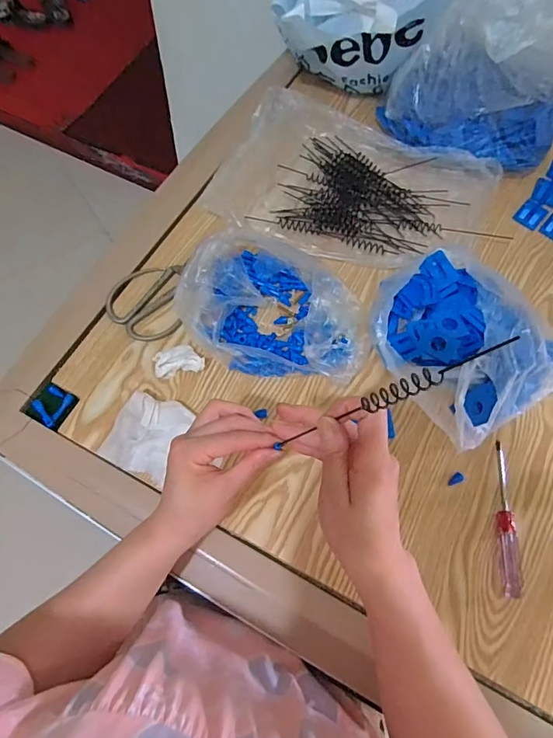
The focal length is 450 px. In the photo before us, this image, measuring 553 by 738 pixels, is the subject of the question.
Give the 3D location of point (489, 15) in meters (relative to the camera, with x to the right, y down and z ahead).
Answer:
(0.226, -0.375, 0.481)

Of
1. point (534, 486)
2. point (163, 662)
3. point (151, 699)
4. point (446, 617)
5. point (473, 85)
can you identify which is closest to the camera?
point (151, 699)

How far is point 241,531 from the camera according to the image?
1.491 ft

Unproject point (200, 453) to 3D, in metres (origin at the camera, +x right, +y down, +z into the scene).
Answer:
(-0.058, 0.064, 0.347)

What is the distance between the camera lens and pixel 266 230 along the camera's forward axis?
0.600 m

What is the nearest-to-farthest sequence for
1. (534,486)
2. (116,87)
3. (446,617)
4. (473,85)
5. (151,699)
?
(151,699) → (446,617) → (534,486) → (473,85) → (116,87)

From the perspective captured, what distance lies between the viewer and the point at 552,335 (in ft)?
1.854

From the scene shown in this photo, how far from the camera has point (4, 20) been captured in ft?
7.018

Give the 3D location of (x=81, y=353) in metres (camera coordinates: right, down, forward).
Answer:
(-0.224, -0.018, 0.523)

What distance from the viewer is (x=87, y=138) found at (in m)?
1.990

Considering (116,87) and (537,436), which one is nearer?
(537,436)

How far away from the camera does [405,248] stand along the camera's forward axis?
609mm

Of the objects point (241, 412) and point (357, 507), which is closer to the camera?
point (357, 507)

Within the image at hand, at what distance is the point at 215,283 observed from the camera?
0.509 meters

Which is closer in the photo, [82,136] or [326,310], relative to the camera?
[326,310]

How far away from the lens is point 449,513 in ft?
1.542

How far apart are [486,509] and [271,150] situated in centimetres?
55.1

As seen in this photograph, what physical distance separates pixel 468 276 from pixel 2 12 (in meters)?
2.692

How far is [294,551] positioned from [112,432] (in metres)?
0.226

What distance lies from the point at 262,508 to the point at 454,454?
21.6 cm

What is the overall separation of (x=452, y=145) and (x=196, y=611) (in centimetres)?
66.6

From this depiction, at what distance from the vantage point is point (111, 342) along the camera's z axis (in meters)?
0.527

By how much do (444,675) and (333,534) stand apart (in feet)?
0.433
